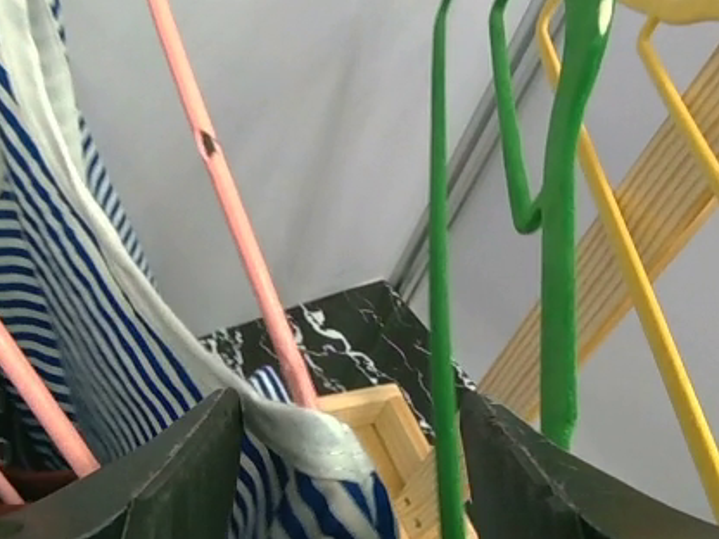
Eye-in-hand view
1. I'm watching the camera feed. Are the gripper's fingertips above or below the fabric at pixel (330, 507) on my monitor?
above
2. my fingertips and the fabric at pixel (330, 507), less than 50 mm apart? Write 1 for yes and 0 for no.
1
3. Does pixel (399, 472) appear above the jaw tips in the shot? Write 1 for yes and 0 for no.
0
